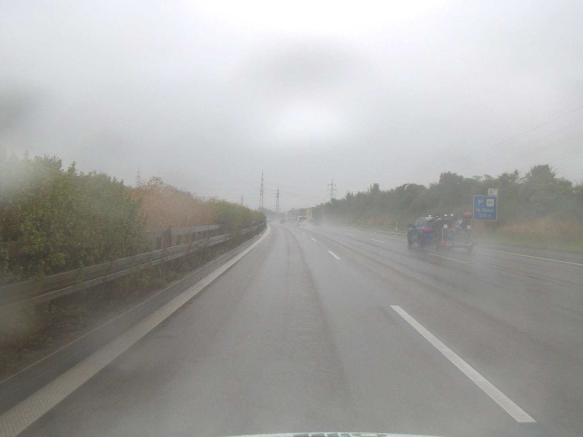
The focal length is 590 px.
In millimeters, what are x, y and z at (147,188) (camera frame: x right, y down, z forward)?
(-4116, -815, 16890)

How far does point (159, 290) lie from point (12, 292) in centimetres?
475

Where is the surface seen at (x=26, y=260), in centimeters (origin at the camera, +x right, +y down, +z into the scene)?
(-304, 46, 685)

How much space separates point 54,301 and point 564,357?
6.02 meters

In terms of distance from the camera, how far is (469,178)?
4955 cm

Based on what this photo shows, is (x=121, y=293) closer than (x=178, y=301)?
Yes

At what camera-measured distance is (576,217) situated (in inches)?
1532

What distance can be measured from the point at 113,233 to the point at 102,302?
1.05 m

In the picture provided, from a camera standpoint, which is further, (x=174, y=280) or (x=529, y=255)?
(x=529, y=255)

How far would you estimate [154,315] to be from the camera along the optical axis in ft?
30.2

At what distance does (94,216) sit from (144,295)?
302 centimetres

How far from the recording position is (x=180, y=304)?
10474 millimetres

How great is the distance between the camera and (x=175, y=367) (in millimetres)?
6191

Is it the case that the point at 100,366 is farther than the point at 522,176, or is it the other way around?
the point at 522,176

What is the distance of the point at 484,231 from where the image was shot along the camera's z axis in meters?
25.7

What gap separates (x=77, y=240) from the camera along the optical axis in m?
7.76

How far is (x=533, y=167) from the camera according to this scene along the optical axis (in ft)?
157

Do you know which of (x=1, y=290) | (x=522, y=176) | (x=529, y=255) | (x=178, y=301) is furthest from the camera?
(x=522, y=176)

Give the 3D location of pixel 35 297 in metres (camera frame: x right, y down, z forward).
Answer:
(-2.70, 0.80, 6.31)

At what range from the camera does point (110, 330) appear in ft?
25.6

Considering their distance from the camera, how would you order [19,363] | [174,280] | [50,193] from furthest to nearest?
[174,280], [50,193], [19,363]

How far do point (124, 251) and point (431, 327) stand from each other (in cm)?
522

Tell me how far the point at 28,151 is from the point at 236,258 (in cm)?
1539
